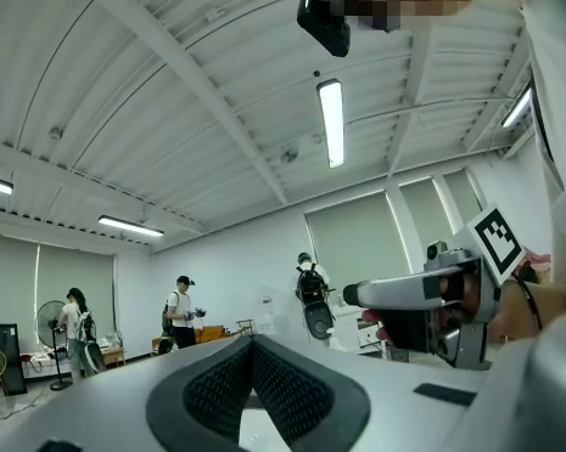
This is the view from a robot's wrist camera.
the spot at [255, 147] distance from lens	2.01 m.
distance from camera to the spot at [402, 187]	3.29 m.
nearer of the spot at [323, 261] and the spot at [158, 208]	The spot at [158, 208].
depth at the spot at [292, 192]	3.38 m.
